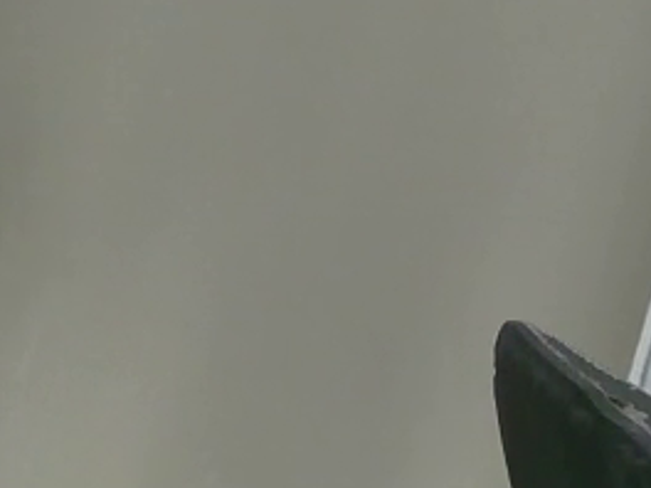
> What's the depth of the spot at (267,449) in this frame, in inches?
Around 17.0 inches.
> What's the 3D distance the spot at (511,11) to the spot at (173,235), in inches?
Around 7.9 inches.
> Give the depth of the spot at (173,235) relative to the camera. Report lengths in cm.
Around 41.4 centimetres.
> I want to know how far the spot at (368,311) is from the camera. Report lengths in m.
Around 0.450 metres.
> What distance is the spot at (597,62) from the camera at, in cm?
Around 49.7 centimetres.
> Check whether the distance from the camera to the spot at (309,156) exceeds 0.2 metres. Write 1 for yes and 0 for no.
1
